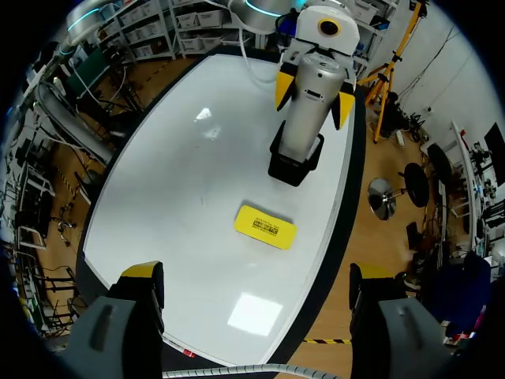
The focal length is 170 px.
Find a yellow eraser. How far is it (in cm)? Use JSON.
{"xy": [276, 232], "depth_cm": 28.8}
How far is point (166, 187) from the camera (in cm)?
33.5
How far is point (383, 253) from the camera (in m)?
1.035
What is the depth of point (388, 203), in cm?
111.3
